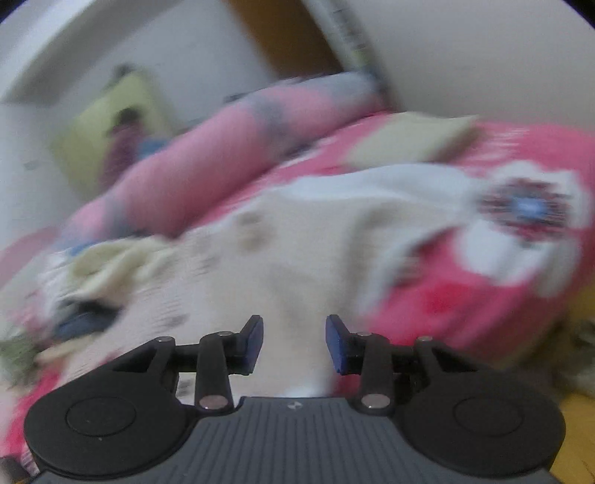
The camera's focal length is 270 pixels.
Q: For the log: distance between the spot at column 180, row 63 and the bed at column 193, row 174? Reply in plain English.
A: Measured point to point, the spot at column 180, row 63 and the bed at column 193, row 174 are 215.5 cm apart.
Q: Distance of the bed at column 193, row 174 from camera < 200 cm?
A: yes
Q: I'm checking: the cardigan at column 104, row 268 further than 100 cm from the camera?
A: no
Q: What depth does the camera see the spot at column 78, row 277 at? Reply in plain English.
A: From where the picture was taken, the spot at column 78, row 277 is about 64.2 cm away.
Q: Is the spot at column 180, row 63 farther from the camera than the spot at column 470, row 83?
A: yes
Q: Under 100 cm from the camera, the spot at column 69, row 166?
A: no
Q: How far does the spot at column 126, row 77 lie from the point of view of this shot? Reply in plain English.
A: From the lens, the spot at column 126, row 77 is about 169.8 cm away.
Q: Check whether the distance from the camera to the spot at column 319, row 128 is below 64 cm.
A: no
